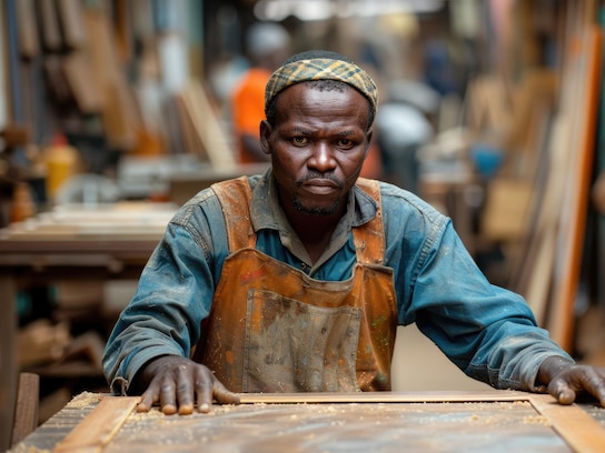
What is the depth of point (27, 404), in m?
2.260
